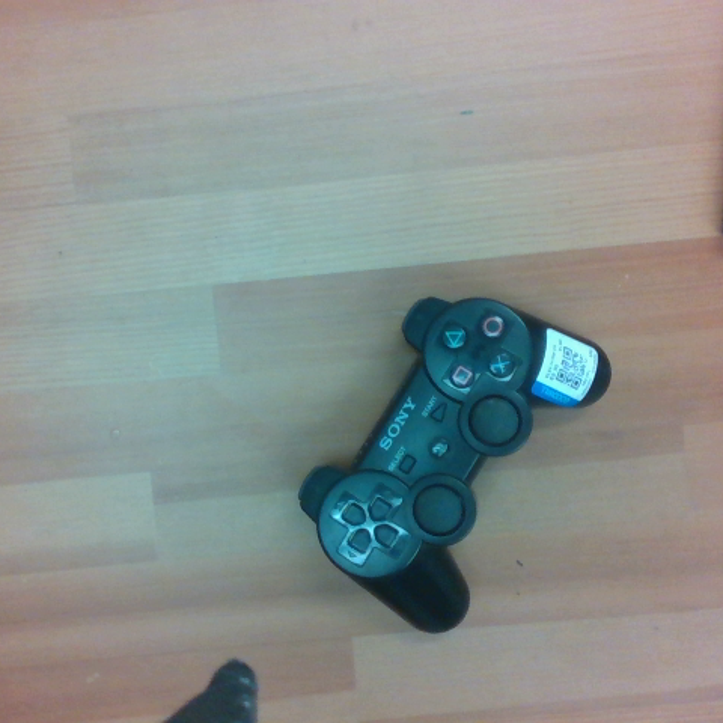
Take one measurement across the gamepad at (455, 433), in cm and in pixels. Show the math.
Actual size ≈ 13.0 cm
Edge pixels: (360, 585), (529, 316)
Size in the image = √((529 - 360)² + (585 - 316)²) = 318 px
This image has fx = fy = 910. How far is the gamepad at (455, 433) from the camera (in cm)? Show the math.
Depth = focal length · actual size / size in the image = 910 · 13.0 / 318 = 37.2 cm
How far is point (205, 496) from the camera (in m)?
0.416
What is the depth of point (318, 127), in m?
0.415
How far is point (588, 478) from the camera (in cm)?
40.9
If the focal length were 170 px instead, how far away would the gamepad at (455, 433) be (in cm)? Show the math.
Depth = focal length · actual size / size in the image = 170 · 13.0 / 318 = 6.9 cm
